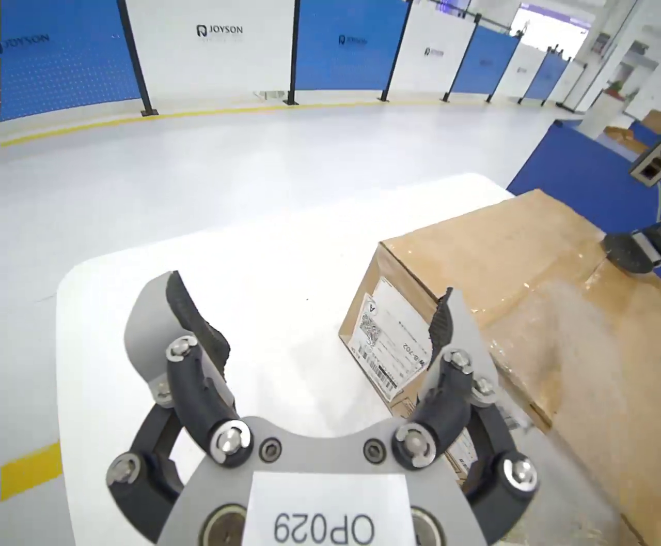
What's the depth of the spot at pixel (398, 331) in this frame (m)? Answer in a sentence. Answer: From where the picture was taken, the spot at pixel (398, 331) is about 0.211 m away.
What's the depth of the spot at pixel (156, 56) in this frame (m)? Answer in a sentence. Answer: From where the picture was taken, the spot at pixel (156, 56) is about 1.793 m away.
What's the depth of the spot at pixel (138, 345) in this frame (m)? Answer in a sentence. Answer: From where the picture was taken, the spot at pixel (138, 345) is about 0.079 m away.
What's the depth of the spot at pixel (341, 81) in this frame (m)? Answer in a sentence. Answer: From where the picture was taken, the spot at pixel (341, 81) is about 2.724 m away.
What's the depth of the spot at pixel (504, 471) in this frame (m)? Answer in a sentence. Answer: From where the picture was taken, the spot at pixel (504, 471) is about 0.061 m away.
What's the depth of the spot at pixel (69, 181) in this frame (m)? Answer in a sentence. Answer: From where the picture was taken, the spot at pixel (69, 181) is about 1.372 m away.
